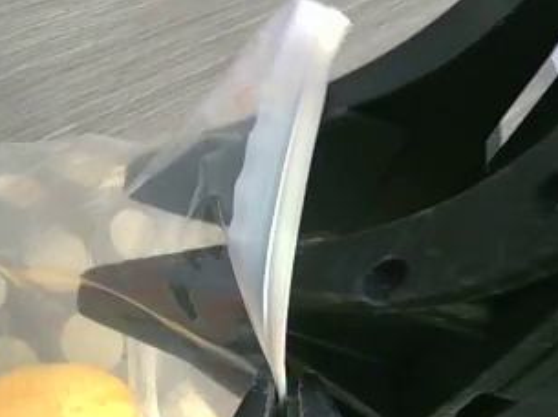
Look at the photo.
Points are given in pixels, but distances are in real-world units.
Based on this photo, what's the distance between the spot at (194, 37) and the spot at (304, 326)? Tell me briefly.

About 0.333 meters apart.

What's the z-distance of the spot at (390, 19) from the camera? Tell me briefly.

I'd estimate 0.566 meters.

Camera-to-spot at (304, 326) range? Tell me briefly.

It's roughly 0.146 meters from the lens.

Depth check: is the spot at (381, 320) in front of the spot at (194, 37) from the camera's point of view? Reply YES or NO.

YES.

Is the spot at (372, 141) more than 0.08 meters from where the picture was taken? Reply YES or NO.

YES.

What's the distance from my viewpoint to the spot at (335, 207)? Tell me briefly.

0.187 meters.

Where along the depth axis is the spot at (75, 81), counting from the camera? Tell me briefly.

It's roughly 0.395 meters from the lens.

